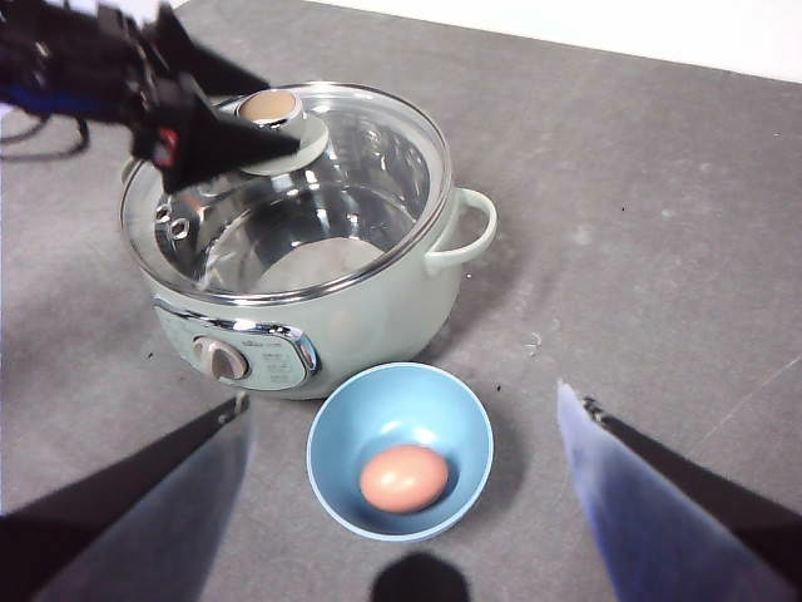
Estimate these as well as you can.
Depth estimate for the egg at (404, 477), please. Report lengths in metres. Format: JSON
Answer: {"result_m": 0.367}
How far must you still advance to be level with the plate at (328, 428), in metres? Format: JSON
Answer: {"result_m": 0.215}
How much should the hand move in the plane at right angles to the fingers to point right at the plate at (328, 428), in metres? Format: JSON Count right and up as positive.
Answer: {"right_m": -0.056, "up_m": -0.151}
